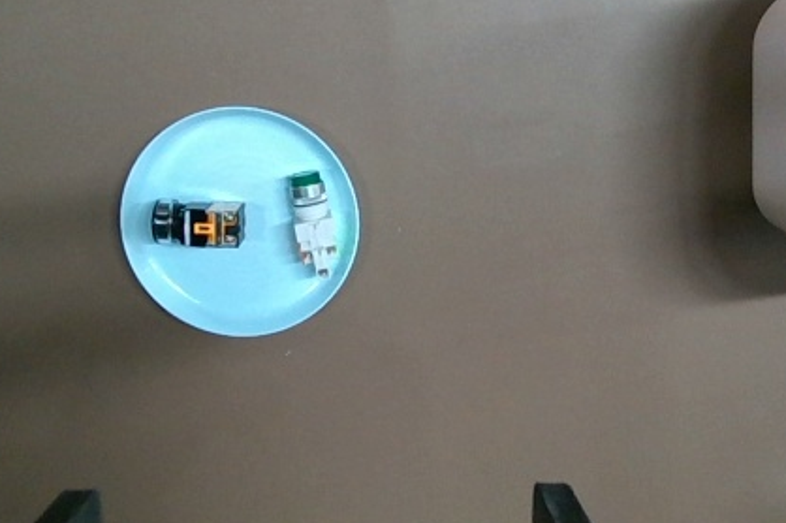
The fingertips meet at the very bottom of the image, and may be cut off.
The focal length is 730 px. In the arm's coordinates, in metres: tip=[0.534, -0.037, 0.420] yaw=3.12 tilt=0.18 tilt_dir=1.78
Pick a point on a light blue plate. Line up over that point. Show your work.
Light blue plate: at (235, 153)
Where the gripper would land: (333, 168)
Offset right in the picture ≈ -0.076 m
Offset up in the picture ≈ 0.013 m
Picture right, in the arm's axes = (cos(yaw), sin(yaw)) = (cos(3.12), sin(3.12)) = (-1.000, 0.022)
Picture up, in the arm's axes = (-sin(yaw), cos(yaw)) = (-0.022, -1.000)
Move = offset right · picture right + offset up · picture up = -0.076 · (-1.000, 0.022) + 0.013 · (-0.022, -1.000) = (0.076, -0.015) m
New position = tip + move = (0.534, -0.037) + (0.076, -0.015) = (0.610, -0.052) m
Distance to move = √(0.076² + (-0.015)²) = 0.077 m
Lined up before the move (within 0.02 m)? 0.077 ≥ 0.02, so no
